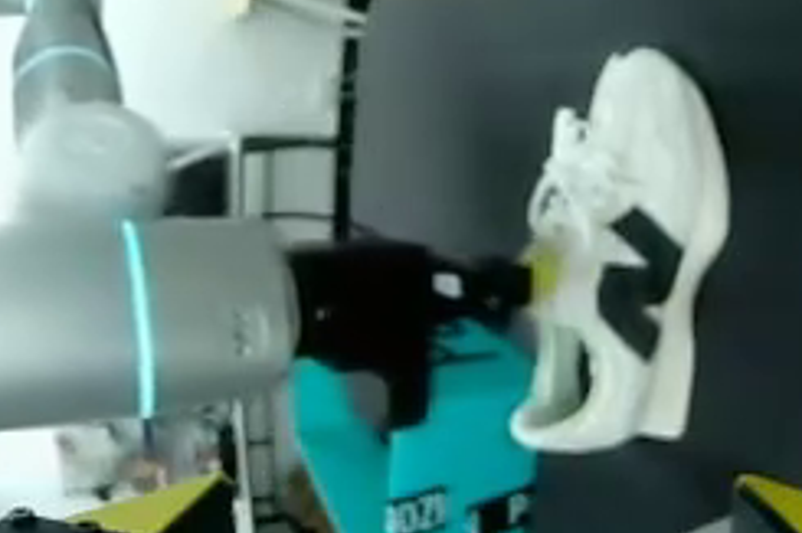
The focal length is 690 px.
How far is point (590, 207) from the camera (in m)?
0.433
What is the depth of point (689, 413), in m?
0.485
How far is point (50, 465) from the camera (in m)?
3.053
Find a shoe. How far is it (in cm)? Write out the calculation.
Position in the image: (633, 194)
Edge pixels: (609, 447), (644, 50)
Span in pixels = √((644 − 609)² + (447 − 50)²) = 399 px
True span ≈ 27.6 cm
Depth = focal length × true span / span in pixels = 690 × 27.6 / 399 = 47.7 cm
